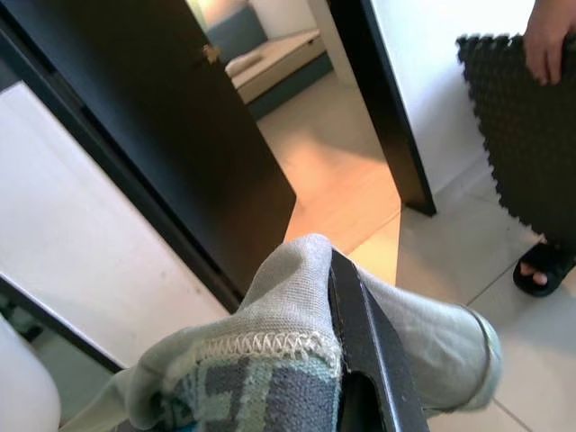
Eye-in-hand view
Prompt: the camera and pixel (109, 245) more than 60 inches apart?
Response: no

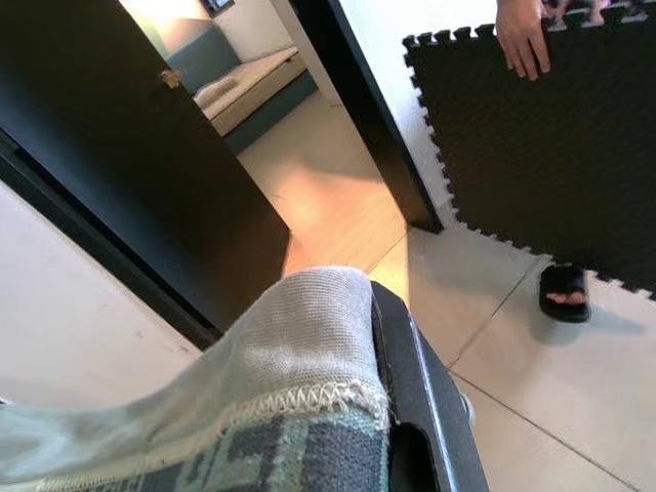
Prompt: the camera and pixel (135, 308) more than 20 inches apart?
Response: yes

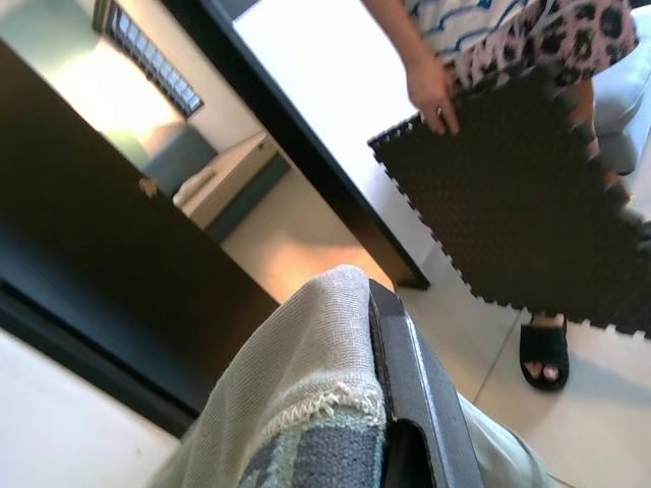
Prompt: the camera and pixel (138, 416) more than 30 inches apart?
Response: yes

